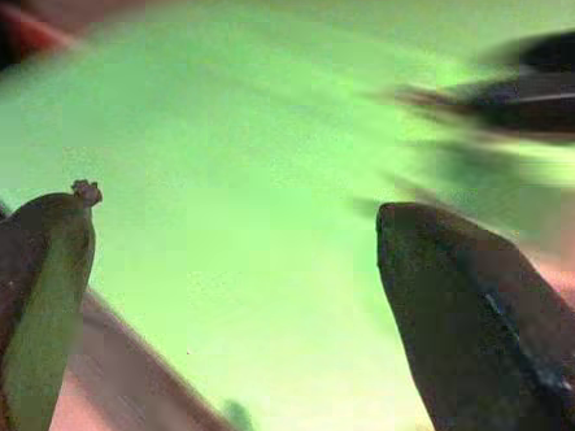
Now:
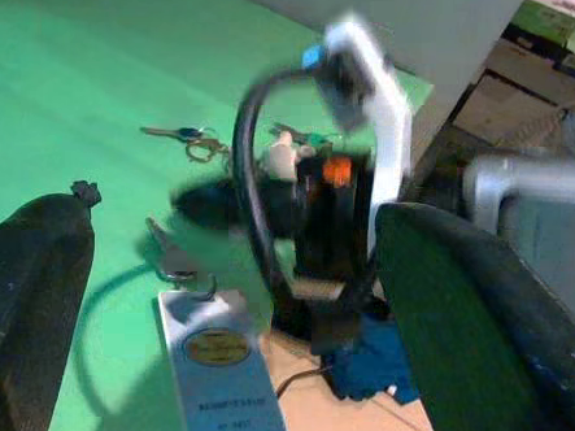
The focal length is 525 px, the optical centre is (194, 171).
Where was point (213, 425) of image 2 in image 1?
hidden
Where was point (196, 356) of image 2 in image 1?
hidden
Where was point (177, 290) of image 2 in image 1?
hidden
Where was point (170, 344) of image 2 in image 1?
hidden
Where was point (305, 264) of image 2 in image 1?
moved
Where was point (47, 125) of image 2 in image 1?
[278, 107]
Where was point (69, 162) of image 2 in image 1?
[305, 138]
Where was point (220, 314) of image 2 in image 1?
hidden
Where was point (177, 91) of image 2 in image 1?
[395, 53]
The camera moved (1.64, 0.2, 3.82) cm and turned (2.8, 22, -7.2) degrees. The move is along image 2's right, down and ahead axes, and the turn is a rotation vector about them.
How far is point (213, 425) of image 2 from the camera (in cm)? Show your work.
Same point in image 1: hidden, so can't triangulate
Depth ≈ 24.0 cm
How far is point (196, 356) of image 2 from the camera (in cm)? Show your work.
Same point in image 1: hidden, so can't triangulate
Depth ≈ 26.2 cm
